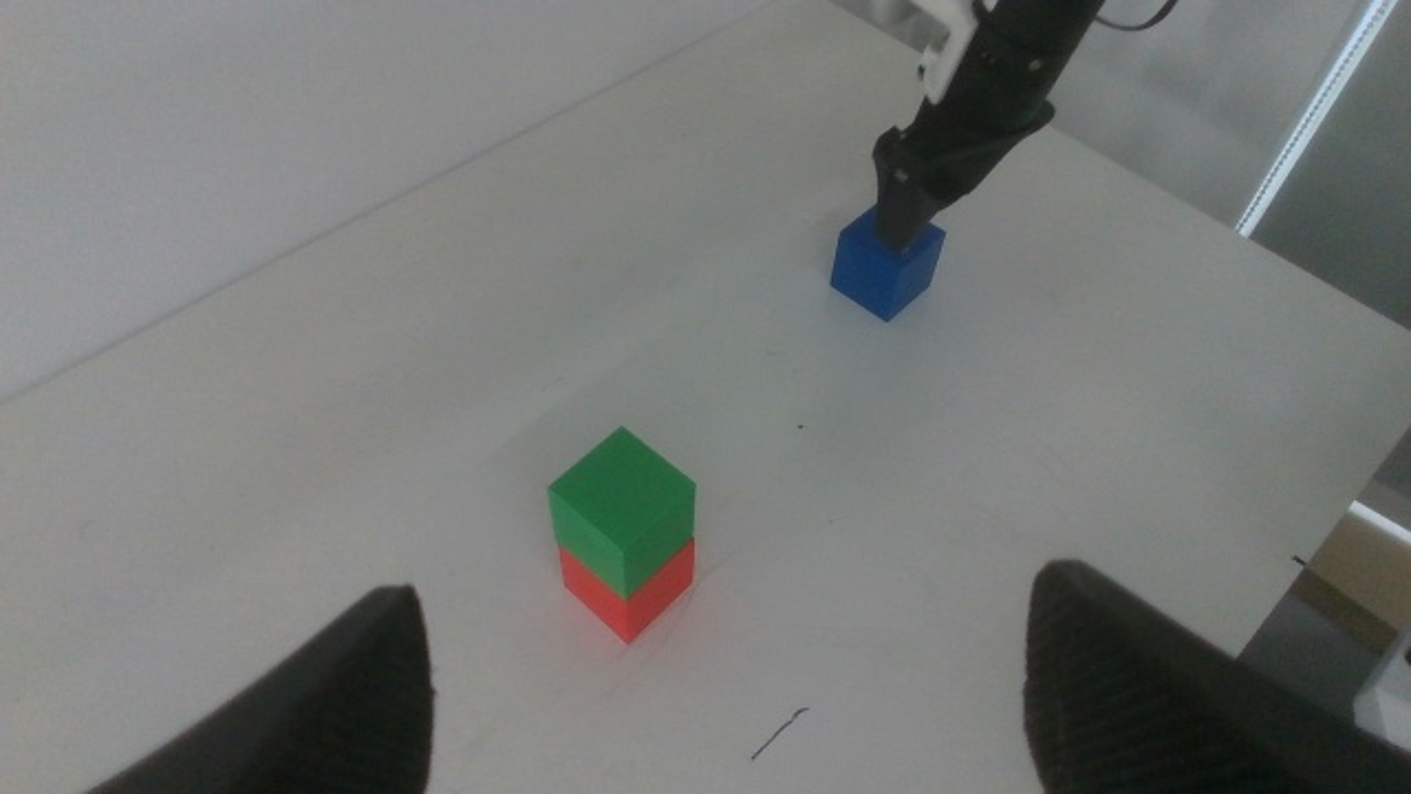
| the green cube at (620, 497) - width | 6.7 cm |
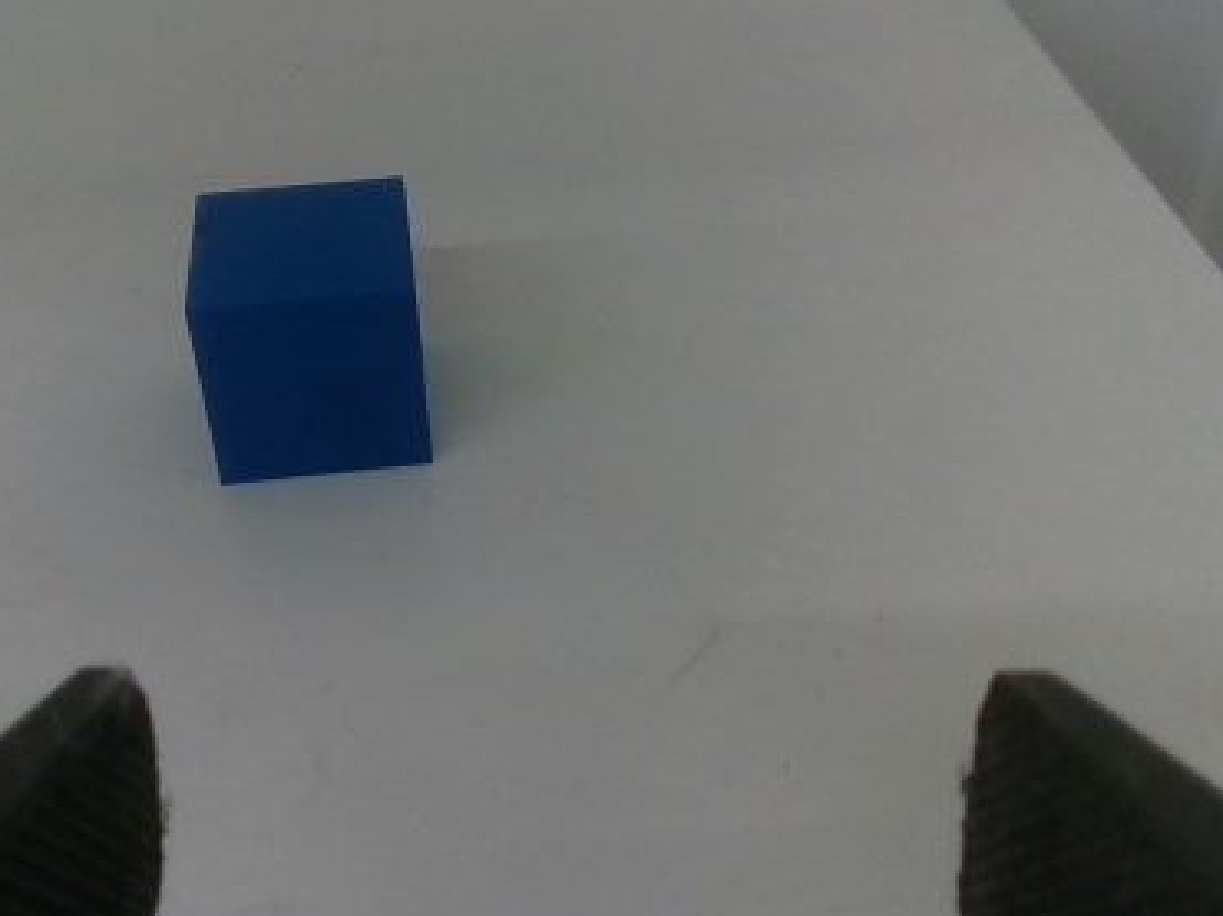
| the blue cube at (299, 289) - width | 5.0 cm |
